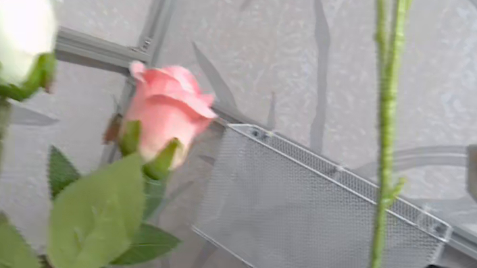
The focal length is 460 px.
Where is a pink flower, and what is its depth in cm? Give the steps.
Pixel: (173, 113)
Endpoints: (126, 111), (210, 122)
Apparent size = sqrt((210 - 126)**2 + (122 - 111)**2) = 85 px
Real size ~ 4.6 cm
Distance = focal length * real size / apparent size = 460 * 4.6 / 85 = 24.9 cm
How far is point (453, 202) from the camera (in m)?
0.68
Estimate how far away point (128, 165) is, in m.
0.24
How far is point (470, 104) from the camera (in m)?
0.66
